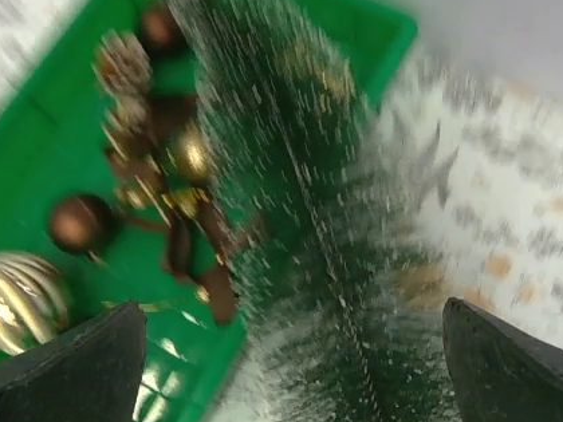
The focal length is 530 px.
**Because of the gold ball located at <4, 302>, which side of the frame is the risky lane, left or right?**
left

**Placing a thin print of this photo face down on a lightbox and looking down through the paper, which side would the tray located at <24, 174> appear on: left or right?**
right

